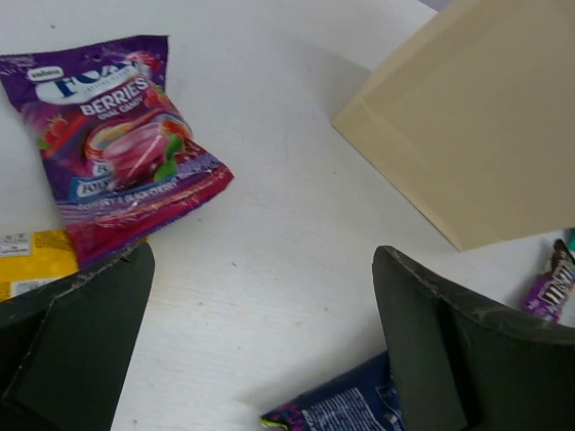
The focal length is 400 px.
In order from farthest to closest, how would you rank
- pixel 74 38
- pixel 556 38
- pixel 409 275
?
pixel 74 38 > pixel 556 38 > pixel 409 275

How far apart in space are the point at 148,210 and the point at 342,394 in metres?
0.197

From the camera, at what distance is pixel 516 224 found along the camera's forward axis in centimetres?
39.1

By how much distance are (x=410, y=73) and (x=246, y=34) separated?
7.08 inches

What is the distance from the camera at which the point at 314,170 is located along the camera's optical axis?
40.7 cm

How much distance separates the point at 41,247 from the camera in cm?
26.7

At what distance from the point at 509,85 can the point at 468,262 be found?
0.222m

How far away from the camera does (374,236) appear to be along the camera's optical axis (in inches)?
16.39

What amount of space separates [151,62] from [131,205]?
0.121 meters

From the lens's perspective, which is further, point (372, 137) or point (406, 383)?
point (372, 137)

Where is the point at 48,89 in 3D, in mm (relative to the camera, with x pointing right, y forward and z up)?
(-180, 293, 95)

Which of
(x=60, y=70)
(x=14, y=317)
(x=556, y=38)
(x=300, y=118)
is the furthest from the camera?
(x=300, y=118)

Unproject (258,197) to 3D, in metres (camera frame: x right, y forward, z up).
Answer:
(-0.027, 0.371, 0.017)

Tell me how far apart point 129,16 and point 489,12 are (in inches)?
11.99

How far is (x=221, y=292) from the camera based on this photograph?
0.332 m

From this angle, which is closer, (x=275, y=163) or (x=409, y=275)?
(x=409, y=275)

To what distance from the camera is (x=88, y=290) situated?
0.327 feet

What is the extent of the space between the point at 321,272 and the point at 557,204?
8.41 inches

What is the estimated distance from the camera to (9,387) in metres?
0.070

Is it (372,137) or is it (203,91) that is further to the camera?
(372,137)

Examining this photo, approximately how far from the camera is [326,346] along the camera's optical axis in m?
0.358

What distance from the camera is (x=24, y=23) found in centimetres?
32.2

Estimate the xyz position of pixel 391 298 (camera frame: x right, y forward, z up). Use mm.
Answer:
(32, 127, -26)
